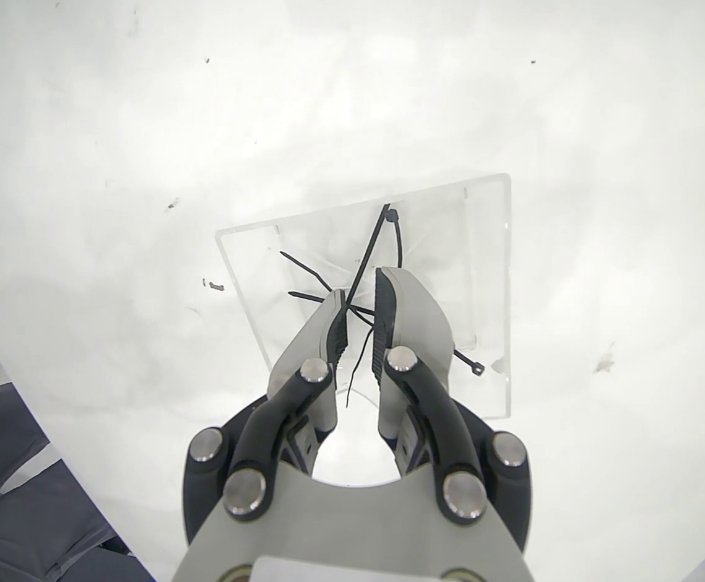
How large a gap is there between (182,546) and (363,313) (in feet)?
1.142

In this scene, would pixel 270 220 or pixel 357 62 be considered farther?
pixel 270 220

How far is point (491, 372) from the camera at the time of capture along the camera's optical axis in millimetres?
151

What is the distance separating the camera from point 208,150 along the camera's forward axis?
0.121m

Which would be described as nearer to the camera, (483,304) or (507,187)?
(507,187)

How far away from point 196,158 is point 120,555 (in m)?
2.245

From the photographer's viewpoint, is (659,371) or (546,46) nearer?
(546,46)

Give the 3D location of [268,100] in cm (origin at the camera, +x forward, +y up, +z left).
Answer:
(11.1, 7.4, 3.1)

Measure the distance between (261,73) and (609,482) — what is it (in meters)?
0.293

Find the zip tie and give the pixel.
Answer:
(392, 218)

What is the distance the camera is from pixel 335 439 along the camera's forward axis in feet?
0.606

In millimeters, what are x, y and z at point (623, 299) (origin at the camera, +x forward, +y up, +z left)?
(127, -4, -122)

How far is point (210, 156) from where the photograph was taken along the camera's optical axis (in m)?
0.122

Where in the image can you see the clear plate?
(484, 244)

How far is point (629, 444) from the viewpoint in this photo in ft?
0.529

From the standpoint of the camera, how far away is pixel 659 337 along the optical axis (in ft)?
0.434

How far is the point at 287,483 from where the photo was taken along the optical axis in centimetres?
6.0

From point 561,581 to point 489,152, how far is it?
1.182 ft

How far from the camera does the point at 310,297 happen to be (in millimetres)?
145
